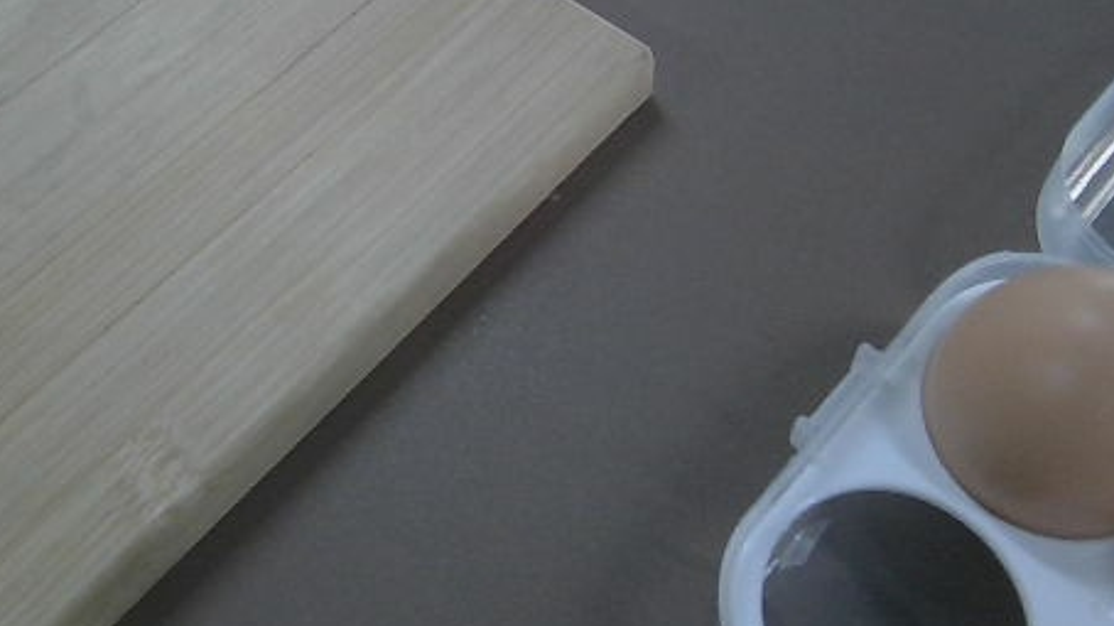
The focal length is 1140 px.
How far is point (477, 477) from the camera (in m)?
0.232
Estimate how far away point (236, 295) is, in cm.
23.9
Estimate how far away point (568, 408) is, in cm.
23.9
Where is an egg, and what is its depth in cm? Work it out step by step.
Location: (1073, 381)
Edge pixels: (1069, 268), (1069, 536)
Apparent span = 536 - 268 = 268 px
Actual span: about 4.3 cm
Distance from the camera = focal length * actual span / apparent span = 1140 * 4.3 / 268 = 18.3 cm
